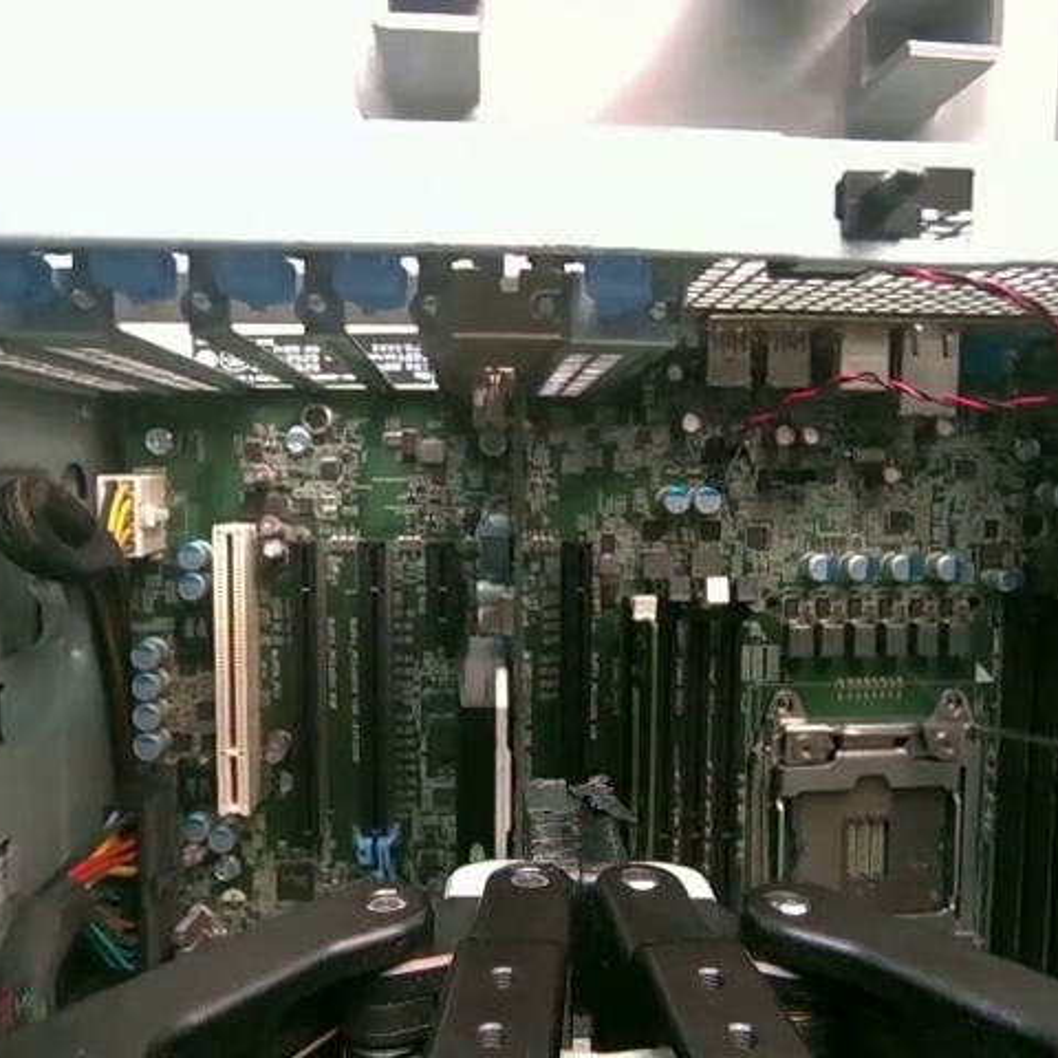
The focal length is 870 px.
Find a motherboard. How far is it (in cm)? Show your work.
Position in the image: (702, 596)
Edge pixels: (135, 646), (1001, 621)
Span in pixels = sqrt((1001 - 135)^2 + (646 - 621)^2) = 866 px
Physical span ≈ 27.1 cm
Distance from the camera = focal length * physical span / span in pixels = 870 * 27.1 / 866 = 27.2 cm
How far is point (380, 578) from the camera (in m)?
0.263
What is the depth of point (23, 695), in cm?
21.7
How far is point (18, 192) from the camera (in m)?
0.112
